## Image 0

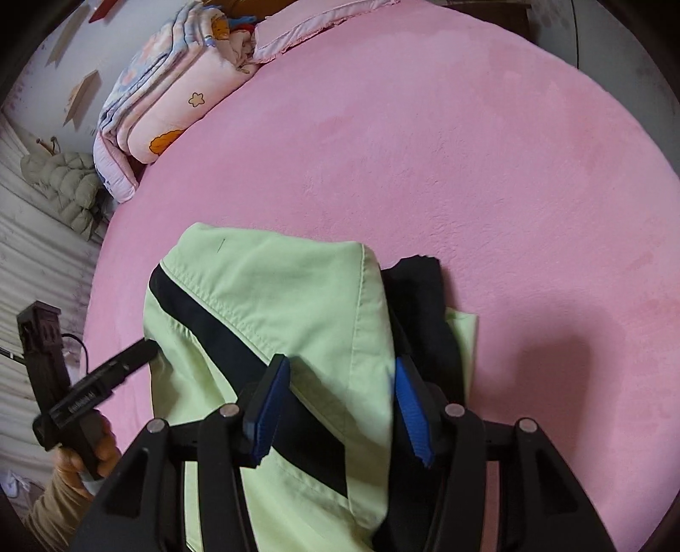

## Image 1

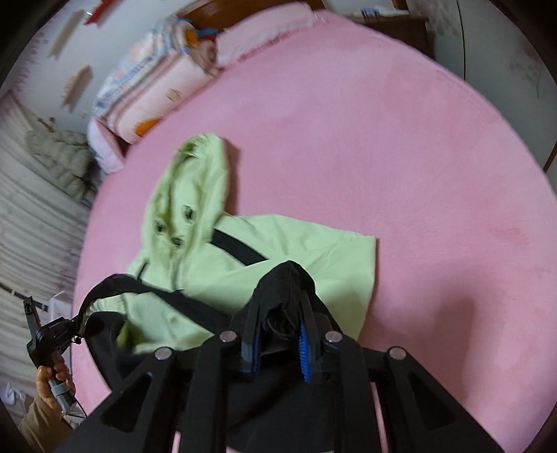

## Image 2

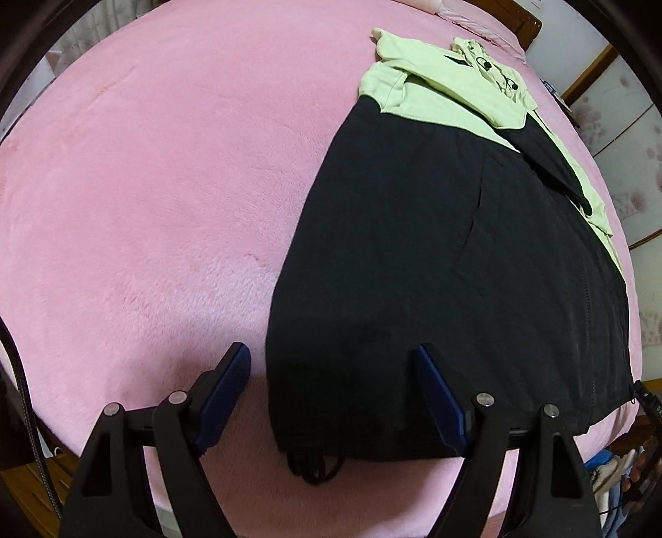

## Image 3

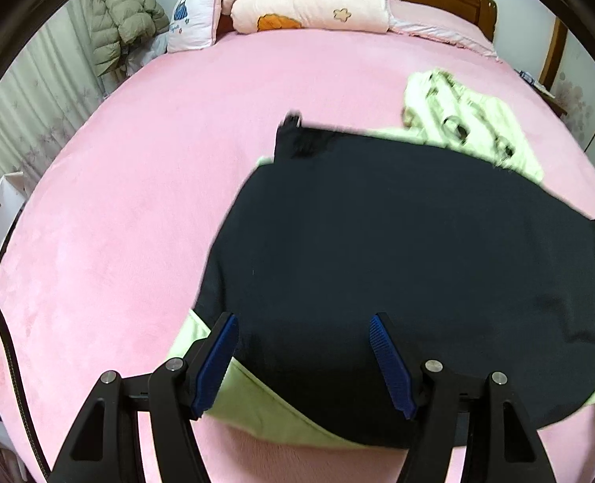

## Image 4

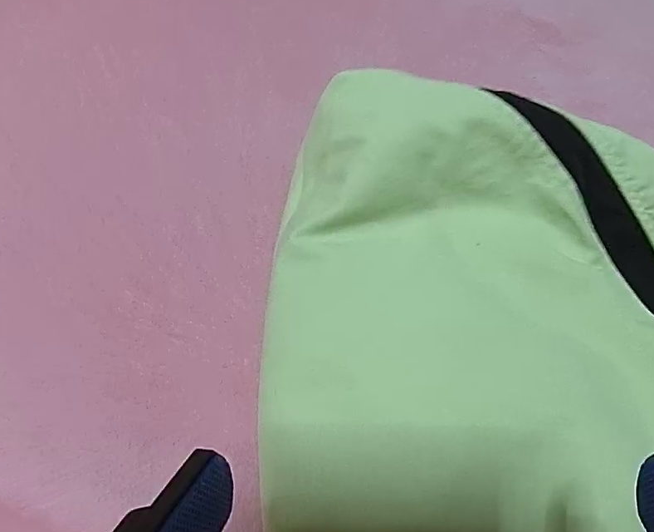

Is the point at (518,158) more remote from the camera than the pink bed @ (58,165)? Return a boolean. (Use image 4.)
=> false
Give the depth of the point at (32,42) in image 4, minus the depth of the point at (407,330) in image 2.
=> 0.222 m
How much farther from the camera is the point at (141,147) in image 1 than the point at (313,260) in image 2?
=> 0.729 m
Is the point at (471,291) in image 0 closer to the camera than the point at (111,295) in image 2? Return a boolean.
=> false
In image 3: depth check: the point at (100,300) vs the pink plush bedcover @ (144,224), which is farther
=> the pink plush bedcover @ (144,224)
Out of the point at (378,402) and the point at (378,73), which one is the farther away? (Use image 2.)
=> the point at (378,73)
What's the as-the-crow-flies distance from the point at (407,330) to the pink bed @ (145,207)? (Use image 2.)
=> 0.147 m
